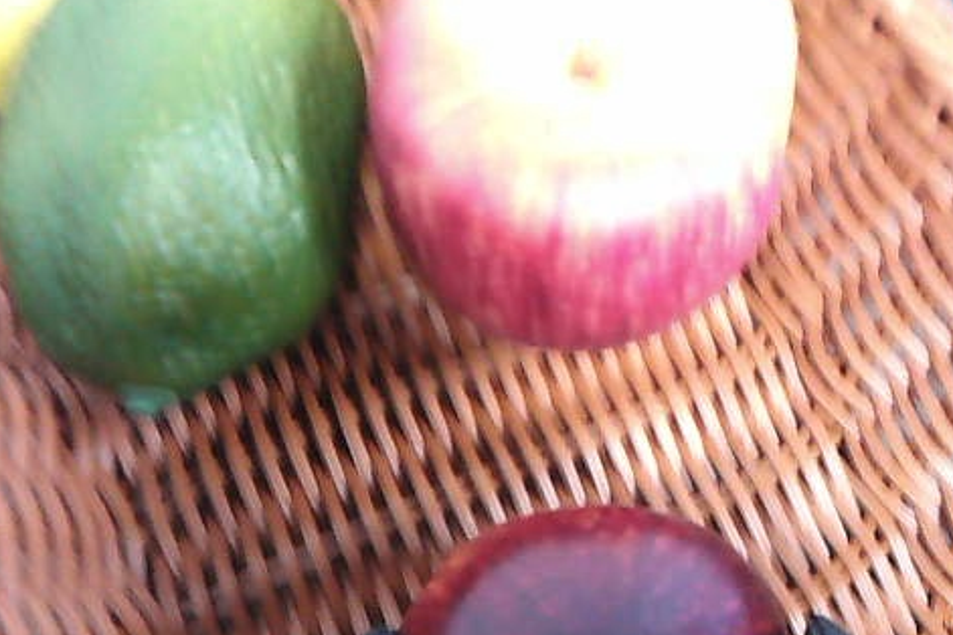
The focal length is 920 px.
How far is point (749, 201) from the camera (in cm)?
13.7
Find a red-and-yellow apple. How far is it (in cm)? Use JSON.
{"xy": [583, 98], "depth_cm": 13.2}
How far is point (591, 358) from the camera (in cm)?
18.7
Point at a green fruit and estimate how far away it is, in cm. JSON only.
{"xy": [175, 164], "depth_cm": 13.8}
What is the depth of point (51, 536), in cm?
14.9
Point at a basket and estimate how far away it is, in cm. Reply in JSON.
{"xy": [947, 415], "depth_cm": 16.6}
